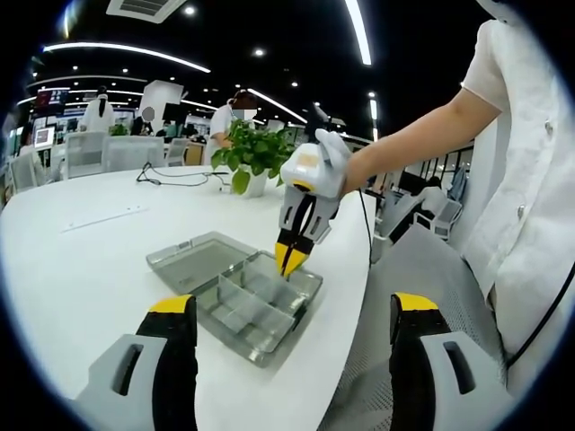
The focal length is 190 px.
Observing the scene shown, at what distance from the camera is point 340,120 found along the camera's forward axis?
508.5 centimetres

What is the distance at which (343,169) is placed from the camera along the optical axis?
0.677 ft

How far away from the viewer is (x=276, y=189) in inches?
39.44

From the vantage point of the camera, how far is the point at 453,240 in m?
1.821

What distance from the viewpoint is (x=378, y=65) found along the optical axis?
238.6 cm

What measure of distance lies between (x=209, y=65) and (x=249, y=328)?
5.205 metres

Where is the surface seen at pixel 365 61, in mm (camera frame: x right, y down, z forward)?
(1145, -2372, 2051)

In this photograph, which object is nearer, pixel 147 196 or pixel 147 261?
pixel 147 261

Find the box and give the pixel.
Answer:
[242, 309]

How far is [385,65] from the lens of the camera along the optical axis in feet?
7.530

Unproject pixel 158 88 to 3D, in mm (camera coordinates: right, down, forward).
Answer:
(-3725, -3531, 3414)

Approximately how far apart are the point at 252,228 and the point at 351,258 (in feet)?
0.878

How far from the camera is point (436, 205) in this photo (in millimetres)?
1923

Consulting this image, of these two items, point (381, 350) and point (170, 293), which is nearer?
point (381, 350)

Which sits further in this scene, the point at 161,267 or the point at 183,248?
the point at 183,248

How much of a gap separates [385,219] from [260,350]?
162.9cm

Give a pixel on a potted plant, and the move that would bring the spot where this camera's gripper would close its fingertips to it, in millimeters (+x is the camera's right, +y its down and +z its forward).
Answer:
(251, 153), offset (-153, -286, 552)

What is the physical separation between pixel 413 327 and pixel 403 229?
2.770 metres

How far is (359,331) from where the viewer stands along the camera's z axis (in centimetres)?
24.0
